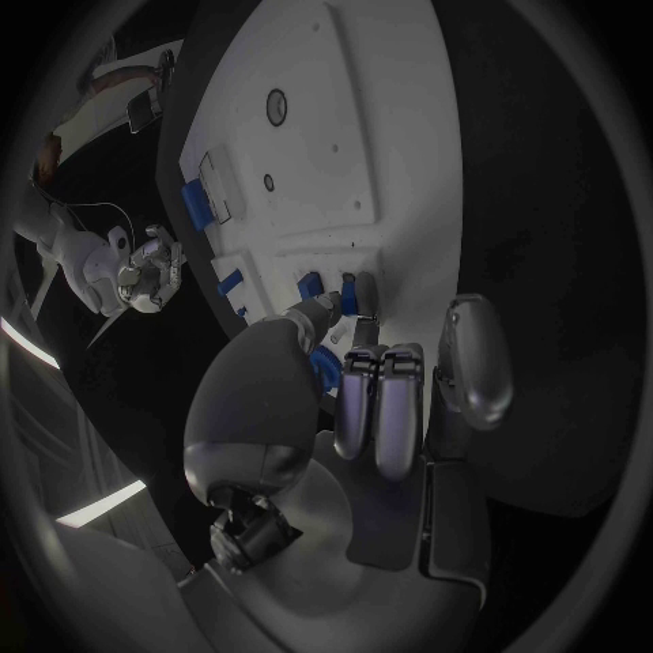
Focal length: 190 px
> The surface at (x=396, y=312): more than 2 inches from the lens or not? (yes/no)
Yes
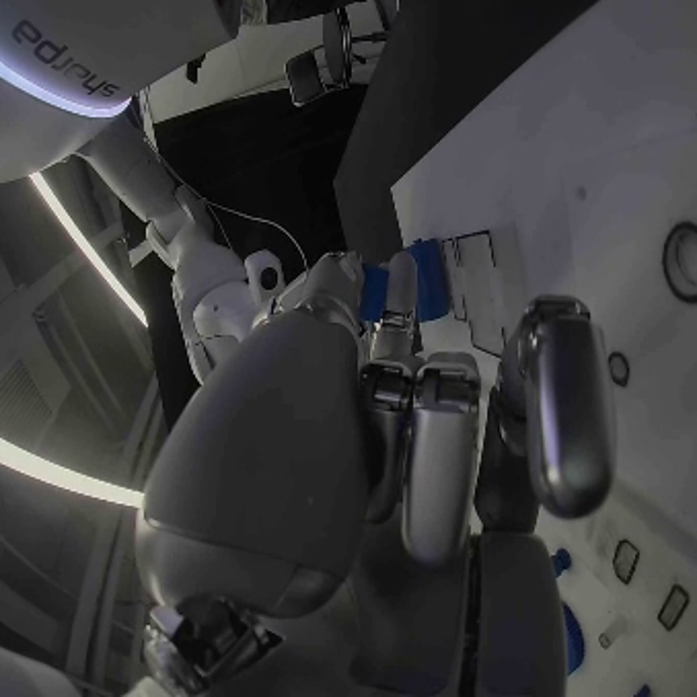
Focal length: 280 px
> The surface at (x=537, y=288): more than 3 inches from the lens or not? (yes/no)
Yes
